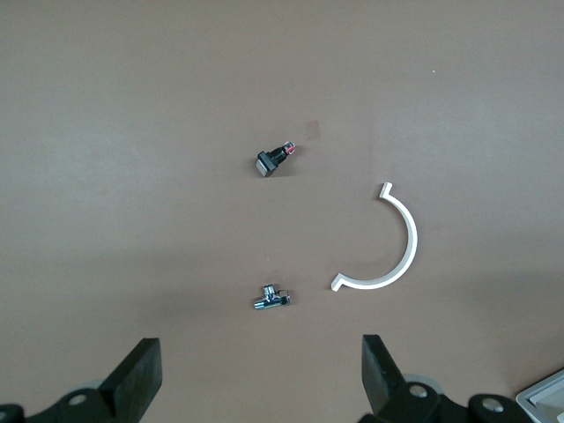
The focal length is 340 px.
Input: Estimate depth: the spot at (385, 262).
Output: 57.1 cm
Input: please estimate depth for the spot at (405, 65)
Output: 55.0 cm
Input: Quick one: depth of the spot at (470, 93)?
Output: 54.9 cm
